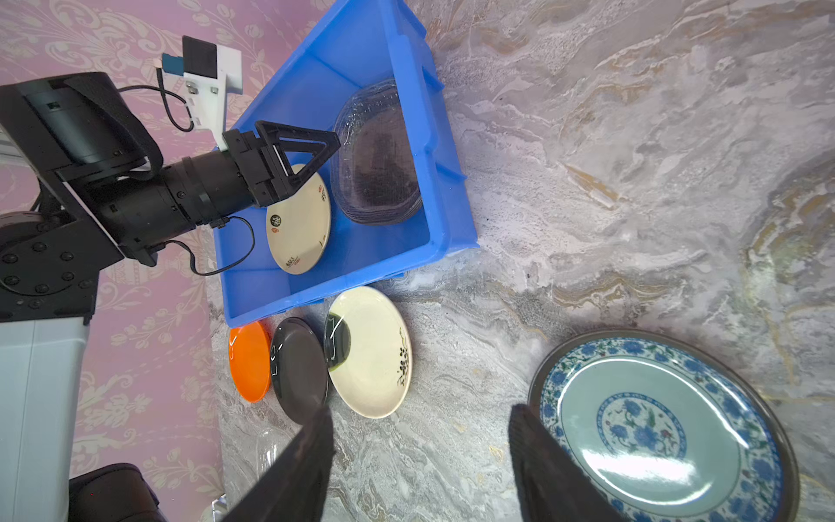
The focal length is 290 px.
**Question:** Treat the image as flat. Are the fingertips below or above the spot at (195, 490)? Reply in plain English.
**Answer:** The fingertips appear above the spot at (195, 490) in the image.

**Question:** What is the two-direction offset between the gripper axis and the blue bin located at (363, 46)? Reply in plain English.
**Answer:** In the gripper's own frame, pointing the fingers straight at the blue bin located at (363, 46) calls for a shift of 2.4 inches to the left and 5.3 inches up.

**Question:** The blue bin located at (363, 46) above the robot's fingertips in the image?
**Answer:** Yes.

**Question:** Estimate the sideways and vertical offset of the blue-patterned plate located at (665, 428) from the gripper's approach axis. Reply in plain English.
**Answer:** Shift 7.1 inches to the right and 4.4 inches down.

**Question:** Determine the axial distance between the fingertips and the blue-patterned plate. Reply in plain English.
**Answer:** Estimated 3.0 inches.

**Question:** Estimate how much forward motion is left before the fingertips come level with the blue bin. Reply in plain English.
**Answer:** About 12.1 inches, forward only.

